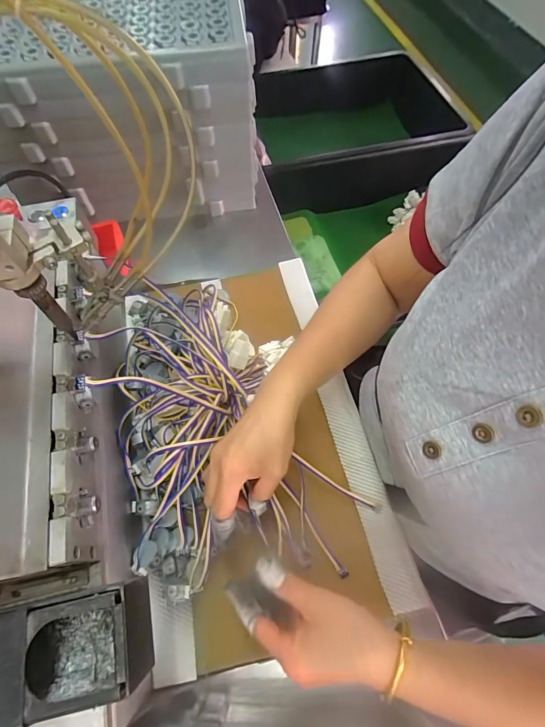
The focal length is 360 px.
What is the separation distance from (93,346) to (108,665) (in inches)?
8.92

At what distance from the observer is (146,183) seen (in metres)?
0.232

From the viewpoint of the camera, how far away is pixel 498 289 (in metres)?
0.218

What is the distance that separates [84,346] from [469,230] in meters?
0.302

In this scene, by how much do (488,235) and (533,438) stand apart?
0.118 metres

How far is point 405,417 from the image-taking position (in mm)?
261

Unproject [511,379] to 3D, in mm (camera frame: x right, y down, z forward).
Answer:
(133, 10, 212)

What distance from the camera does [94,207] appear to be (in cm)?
61.9

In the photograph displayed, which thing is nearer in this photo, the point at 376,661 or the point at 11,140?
the point at 376,661

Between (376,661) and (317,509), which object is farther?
(317,509)

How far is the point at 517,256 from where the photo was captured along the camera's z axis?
0.691ft

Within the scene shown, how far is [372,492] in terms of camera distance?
1.306 feet

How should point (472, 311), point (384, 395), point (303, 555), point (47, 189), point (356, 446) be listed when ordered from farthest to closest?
point (47, 189)
point (356, 446)
point (303, 555)
point (384, 395)
point (472, 311)

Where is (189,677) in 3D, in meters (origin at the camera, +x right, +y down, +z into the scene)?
(-0.074, 0.278, 0.304)

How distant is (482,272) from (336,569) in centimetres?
30.3

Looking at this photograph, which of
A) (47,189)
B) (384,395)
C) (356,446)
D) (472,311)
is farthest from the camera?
(47,189)

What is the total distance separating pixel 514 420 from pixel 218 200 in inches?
23.10

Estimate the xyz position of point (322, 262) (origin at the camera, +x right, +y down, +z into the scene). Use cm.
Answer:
(12.1, -25.0, 92.6)

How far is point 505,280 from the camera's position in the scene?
21.5 centimetres

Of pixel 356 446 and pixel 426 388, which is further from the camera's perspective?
pixel 356 446

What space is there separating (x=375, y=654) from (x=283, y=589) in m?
0.074

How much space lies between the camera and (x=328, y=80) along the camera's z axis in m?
1.289

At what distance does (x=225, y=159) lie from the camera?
0.582m
